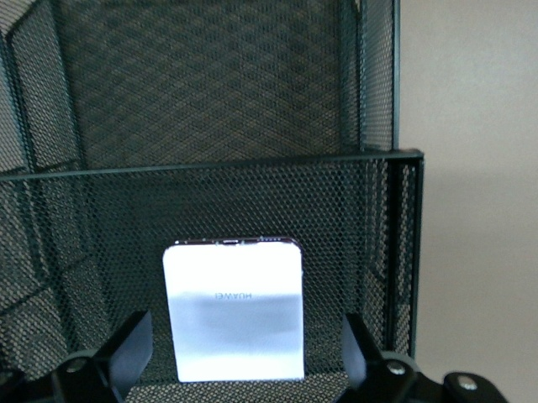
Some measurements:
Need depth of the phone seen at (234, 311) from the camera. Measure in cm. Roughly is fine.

18

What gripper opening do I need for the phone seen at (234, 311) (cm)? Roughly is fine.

7

